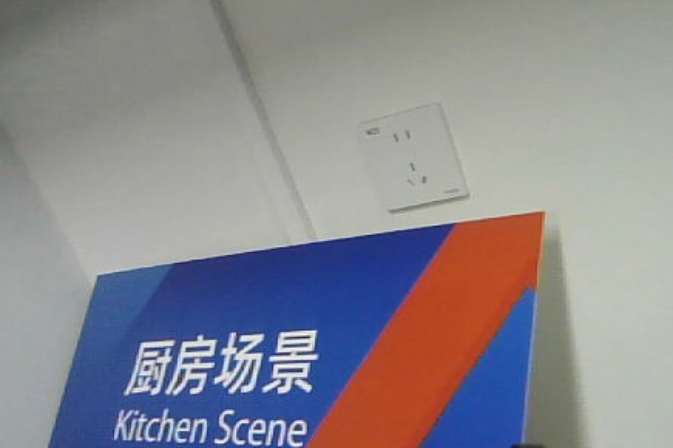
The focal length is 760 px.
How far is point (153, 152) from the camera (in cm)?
84.5
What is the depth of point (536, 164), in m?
0.66
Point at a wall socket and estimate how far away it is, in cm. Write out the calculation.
Location: (412, 156)
Edges: (397, 113), (427, 207)
Apparent size = √((427 - 397)² + (207 - 113)²) = 99 px
Physical size ≈ 9.3 cm
Distance from the camera = focal length · physical size / apparent size = 760 · 9.3 / 99 = 71.4 cm
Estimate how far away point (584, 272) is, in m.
0.68
